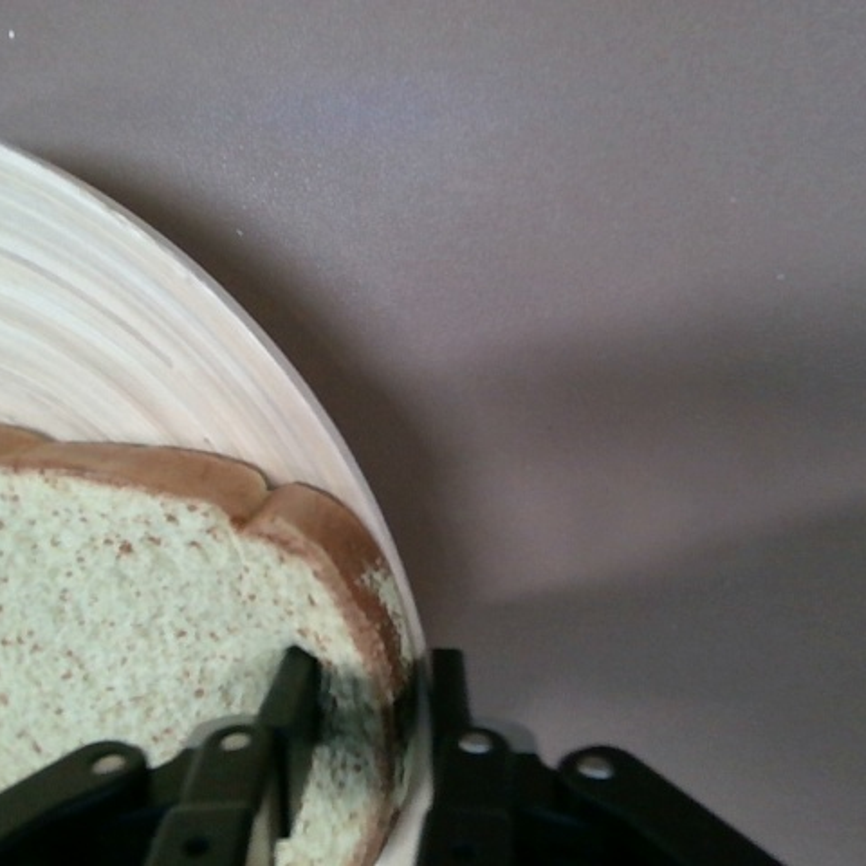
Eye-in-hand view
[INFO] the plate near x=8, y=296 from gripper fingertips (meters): 0.120
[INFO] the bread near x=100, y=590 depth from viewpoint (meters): 0.144
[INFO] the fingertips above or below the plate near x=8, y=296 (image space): below
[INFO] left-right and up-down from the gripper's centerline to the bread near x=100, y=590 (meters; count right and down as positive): (-0.056, -0.030)
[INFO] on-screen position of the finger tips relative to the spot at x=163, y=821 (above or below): above
